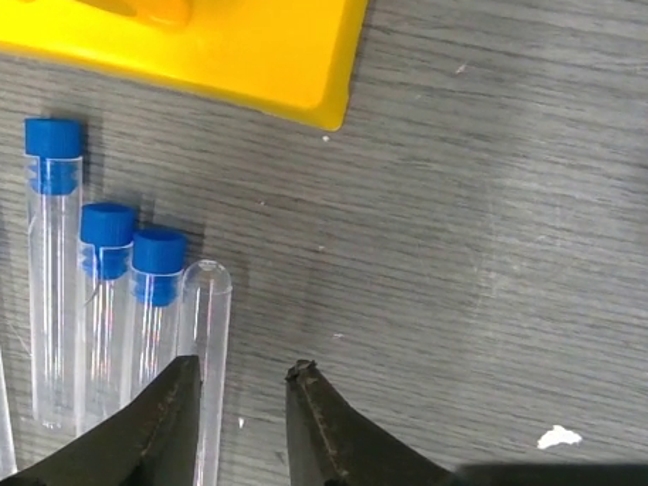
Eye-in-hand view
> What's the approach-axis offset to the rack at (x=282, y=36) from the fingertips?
38 mm
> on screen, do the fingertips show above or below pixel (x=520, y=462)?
Above
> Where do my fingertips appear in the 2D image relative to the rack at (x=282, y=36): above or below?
Below
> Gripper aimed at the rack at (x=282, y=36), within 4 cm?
No
